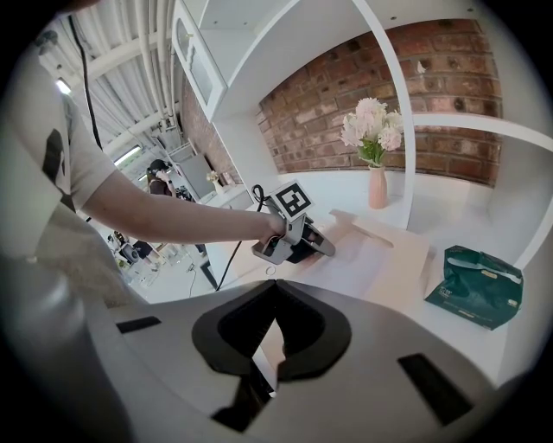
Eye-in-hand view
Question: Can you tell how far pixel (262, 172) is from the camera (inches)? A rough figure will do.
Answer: Roughly 29in from the viewpoint.

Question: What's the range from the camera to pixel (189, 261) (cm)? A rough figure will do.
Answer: Roughly 214cm.

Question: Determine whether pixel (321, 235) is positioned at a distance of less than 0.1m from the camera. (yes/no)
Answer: No.

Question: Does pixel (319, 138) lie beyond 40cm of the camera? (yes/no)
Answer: Yes.

